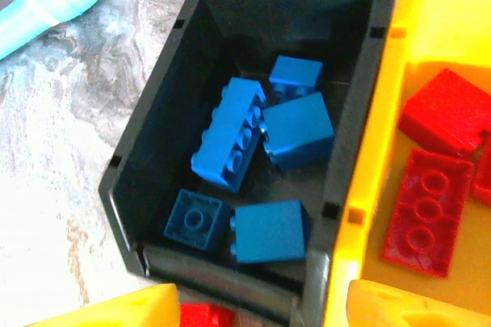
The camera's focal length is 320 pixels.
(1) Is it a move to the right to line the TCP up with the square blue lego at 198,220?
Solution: nope
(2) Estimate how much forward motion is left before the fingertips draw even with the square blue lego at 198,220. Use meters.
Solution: 0.107 meters
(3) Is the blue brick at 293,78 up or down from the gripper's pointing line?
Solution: up
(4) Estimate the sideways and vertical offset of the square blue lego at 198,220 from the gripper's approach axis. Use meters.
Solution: left 0.041 meters, down 0.042 meters
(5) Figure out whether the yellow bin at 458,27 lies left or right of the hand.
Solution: right
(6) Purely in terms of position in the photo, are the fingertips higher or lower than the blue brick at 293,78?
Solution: lower
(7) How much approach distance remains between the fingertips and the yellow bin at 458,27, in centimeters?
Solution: 10.5 centimeters
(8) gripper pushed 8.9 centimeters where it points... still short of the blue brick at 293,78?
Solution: yep
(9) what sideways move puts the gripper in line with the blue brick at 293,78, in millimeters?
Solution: right 22 millimeters
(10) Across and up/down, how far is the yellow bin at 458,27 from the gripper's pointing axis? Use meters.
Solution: right 0.100 meters, up 0.073 meters
